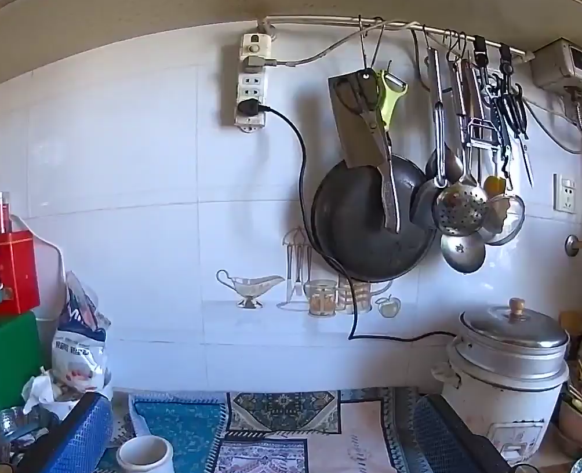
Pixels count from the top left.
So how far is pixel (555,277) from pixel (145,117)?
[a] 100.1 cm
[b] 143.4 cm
[a] 100.1 cm
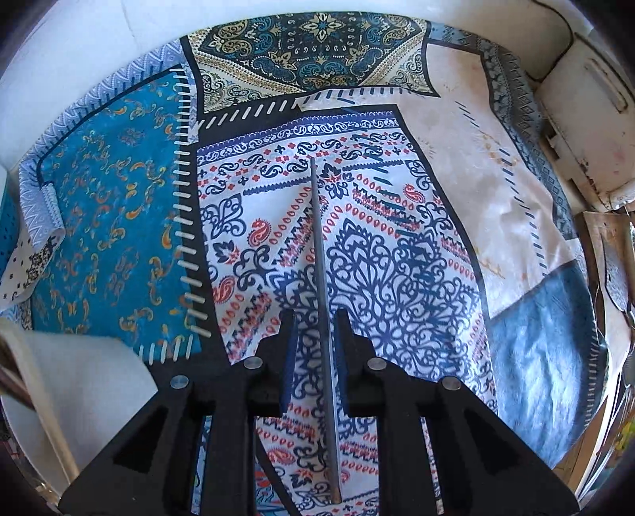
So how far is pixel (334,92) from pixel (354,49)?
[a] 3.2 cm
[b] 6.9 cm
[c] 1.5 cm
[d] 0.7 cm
[b] 6.9 cm
